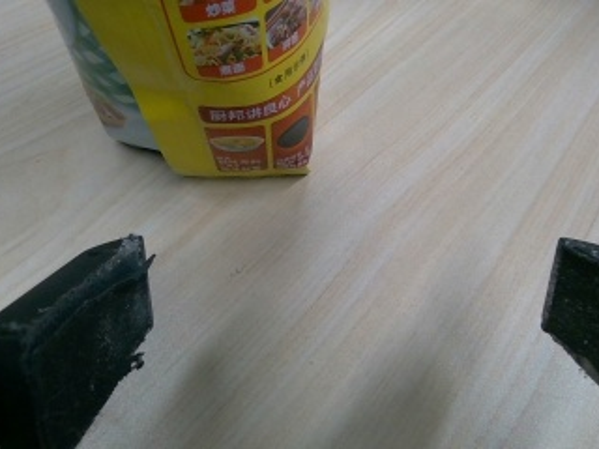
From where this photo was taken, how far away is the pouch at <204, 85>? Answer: The pouch at <204, 85> sits about 9.5 cm away.
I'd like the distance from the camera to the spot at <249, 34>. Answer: About 8.5 cm.
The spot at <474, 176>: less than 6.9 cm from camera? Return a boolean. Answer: False
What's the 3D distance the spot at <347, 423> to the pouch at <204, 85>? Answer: Best guess: 9.5 cm.
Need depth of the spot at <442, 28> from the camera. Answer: Estimated at 20.6 cm.
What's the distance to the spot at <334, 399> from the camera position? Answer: It's roughly 11.3 cm from the lens.
